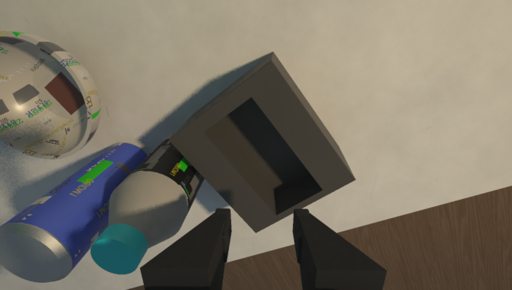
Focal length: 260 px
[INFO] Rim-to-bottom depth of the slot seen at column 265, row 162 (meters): 0.035
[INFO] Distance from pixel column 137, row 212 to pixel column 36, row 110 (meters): 0.192
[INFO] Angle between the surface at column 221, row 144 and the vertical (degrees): 0
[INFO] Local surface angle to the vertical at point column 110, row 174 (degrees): 0
